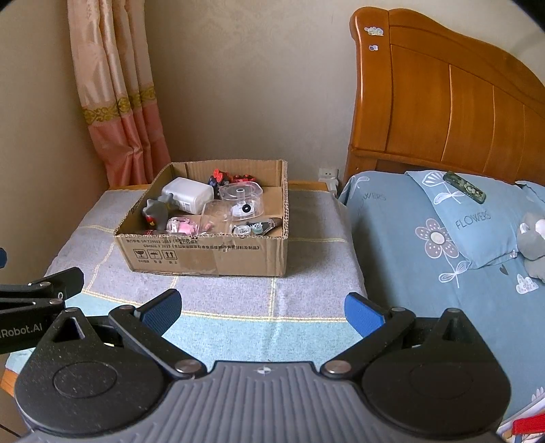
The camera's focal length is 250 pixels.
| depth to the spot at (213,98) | 884 mm. |
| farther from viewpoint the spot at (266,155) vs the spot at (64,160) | The spot at (266,155). |
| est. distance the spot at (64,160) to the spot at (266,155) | 781 mm. |
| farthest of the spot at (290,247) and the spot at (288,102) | The spot at (288,102). |
